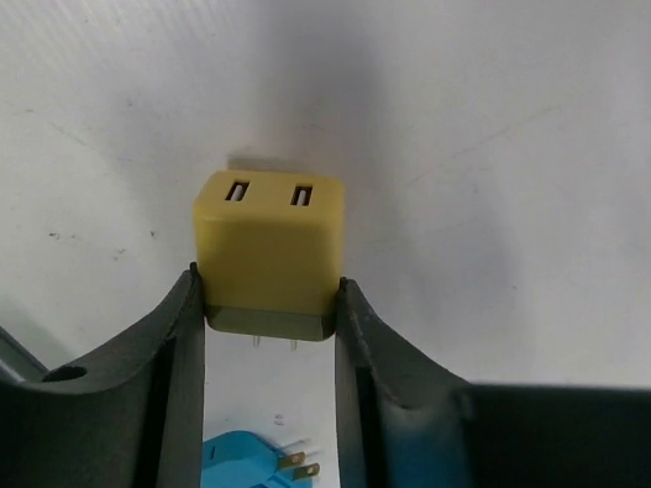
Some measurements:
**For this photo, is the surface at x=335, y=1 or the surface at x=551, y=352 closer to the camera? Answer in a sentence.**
The surface at x=335, y=1 is closer to the camera.

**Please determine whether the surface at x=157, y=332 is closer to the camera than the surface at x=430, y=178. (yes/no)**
Yes.

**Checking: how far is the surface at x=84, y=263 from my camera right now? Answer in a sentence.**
I'd estimate 6.9 inches.

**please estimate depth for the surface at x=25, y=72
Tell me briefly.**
Estimated at 5.2 inches.

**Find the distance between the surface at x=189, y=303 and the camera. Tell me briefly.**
Roughly 4.6 inches.

